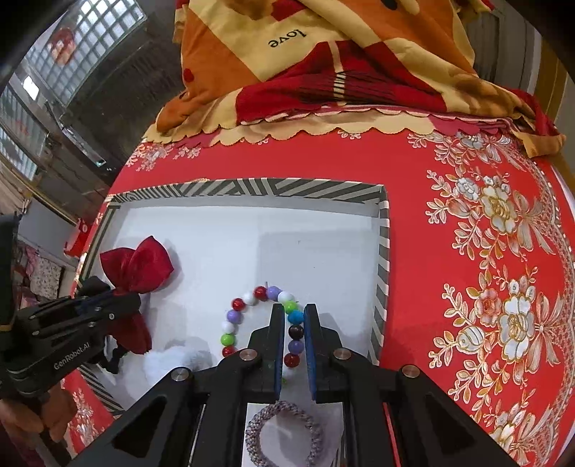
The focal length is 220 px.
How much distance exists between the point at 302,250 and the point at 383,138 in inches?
5.93

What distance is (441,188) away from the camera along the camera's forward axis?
0.16 meters

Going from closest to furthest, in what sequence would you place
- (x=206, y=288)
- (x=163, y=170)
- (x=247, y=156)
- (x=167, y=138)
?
(x=206, y=288) → (x=247, y=156) → (x=163, y=170) → (x=167, y=138)

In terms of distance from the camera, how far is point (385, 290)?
0.344ft

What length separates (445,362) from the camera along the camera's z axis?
10.8cm

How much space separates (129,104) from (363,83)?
0.77 m

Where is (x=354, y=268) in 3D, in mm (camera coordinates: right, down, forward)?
(44, 9, 147)

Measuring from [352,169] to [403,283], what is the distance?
0.11 metres

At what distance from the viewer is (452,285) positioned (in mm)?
127

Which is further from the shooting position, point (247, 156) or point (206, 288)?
point (247, 156)

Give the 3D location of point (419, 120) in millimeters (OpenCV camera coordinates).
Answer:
(151, -156, 190)

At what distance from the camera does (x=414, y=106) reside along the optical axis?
194 mm

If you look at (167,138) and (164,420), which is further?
(167,138)

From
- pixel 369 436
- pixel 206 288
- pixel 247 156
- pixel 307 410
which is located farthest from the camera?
pixel 247 156

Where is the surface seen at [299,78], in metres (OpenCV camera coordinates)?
(0.013, -0.230, 0.222)

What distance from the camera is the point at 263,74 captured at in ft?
0.82

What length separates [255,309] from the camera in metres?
0.15

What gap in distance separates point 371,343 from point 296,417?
0.229 feet

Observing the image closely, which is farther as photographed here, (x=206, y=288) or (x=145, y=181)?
(x=145, y=181)

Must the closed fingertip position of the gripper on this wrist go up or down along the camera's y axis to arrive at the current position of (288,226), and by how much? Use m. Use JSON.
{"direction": "up", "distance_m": 0.059}

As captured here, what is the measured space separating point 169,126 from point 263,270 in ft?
1.15

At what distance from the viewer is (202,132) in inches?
11.05

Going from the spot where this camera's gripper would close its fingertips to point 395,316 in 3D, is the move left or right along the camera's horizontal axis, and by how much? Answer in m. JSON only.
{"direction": "right", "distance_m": 0.069}

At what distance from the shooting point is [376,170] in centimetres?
18.0

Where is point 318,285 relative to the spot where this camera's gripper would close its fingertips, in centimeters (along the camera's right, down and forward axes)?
(1.8, -1.6, 2.0)

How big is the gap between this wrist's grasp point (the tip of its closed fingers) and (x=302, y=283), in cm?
2.9

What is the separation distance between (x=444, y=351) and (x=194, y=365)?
0.17m
